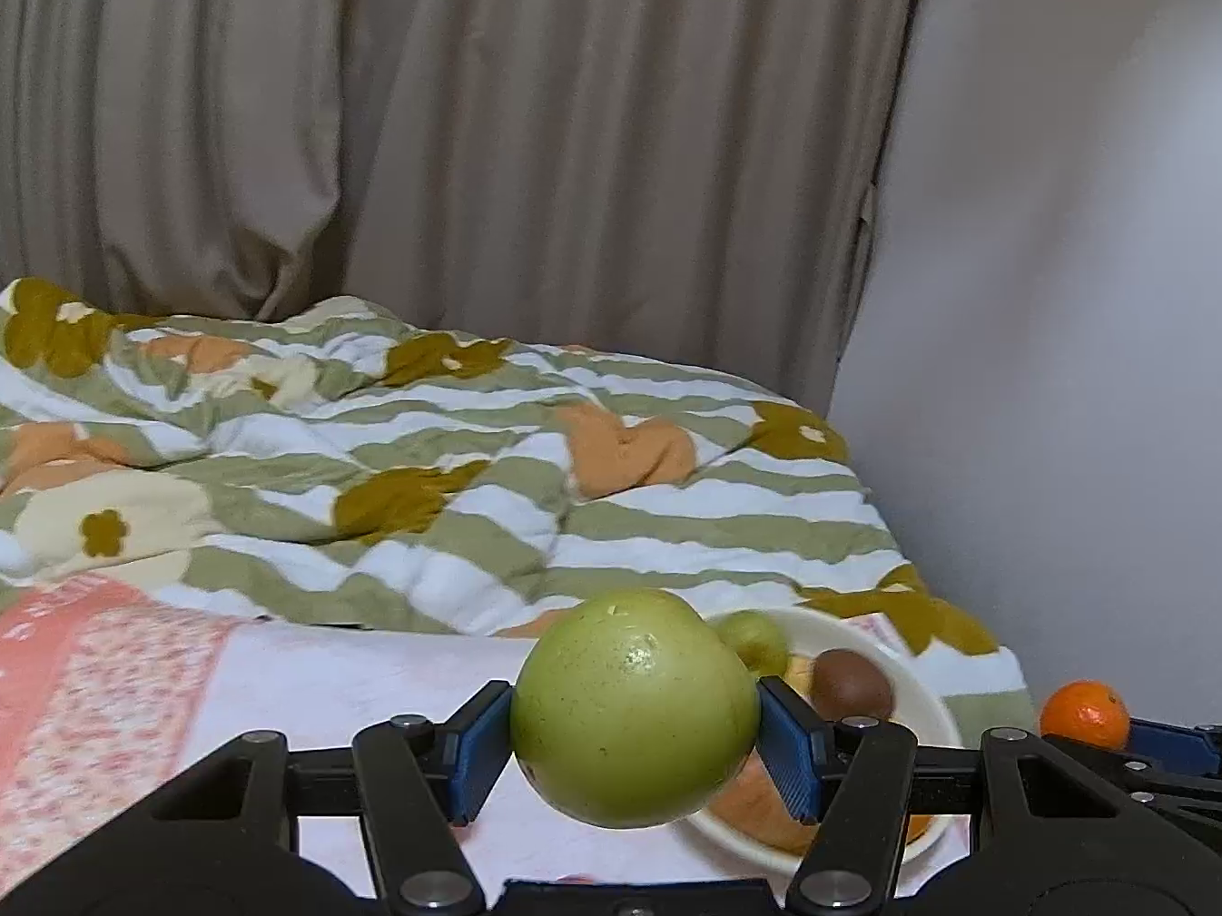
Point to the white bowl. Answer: (919, 687)
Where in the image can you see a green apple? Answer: (631, 707)
